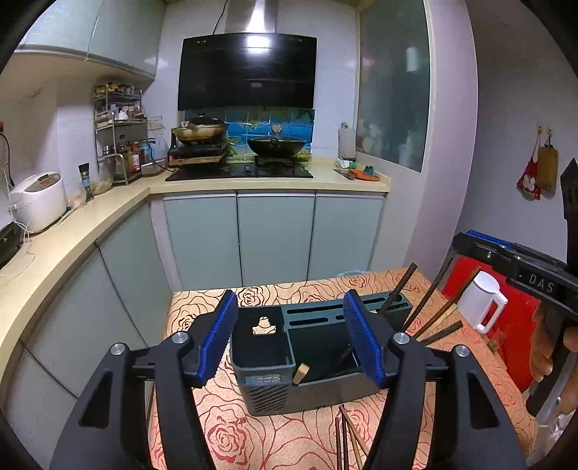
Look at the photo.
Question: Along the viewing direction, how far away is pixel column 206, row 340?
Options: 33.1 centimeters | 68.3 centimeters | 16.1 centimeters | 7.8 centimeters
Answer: 7.8 centimeters

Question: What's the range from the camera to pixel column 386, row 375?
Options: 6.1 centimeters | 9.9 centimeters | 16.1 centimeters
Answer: 6.1 centimeters

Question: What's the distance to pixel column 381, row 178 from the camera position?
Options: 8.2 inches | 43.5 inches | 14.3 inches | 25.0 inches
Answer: 43.5 inches

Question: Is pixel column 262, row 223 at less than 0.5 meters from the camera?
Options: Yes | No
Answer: No

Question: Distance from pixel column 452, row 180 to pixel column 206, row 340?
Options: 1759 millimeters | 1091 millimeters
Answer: 1091 millimeters

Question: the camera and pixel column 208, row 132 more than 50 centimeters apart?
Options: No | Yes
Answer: Yes

